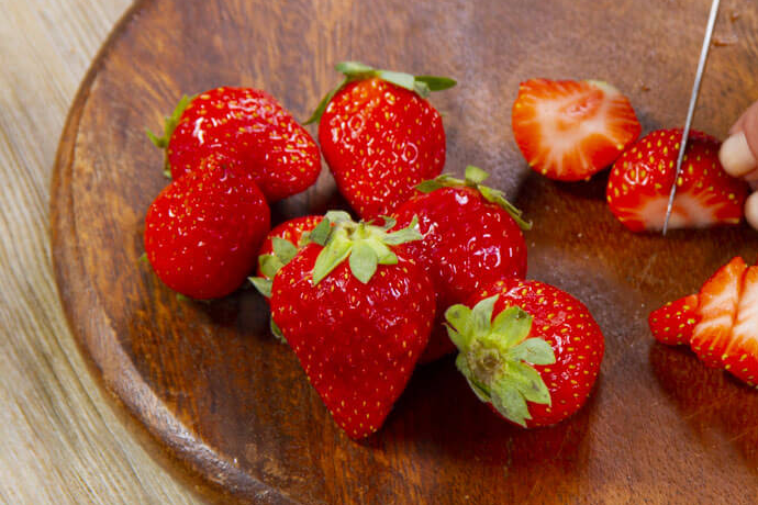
the strawberry at <356, 316> long side (inches) = 1.8
the strawberry at <356, 316> real width (inches) = 1.3
depth to the halved strawberry at <656, 183> (inches) = 20.6
measured distance the strawberry at <356, 316> to the halved strawberry at <656, 183> (inches) = 3.2
range to the strawberry at <356, 316> (inches) = 18.8
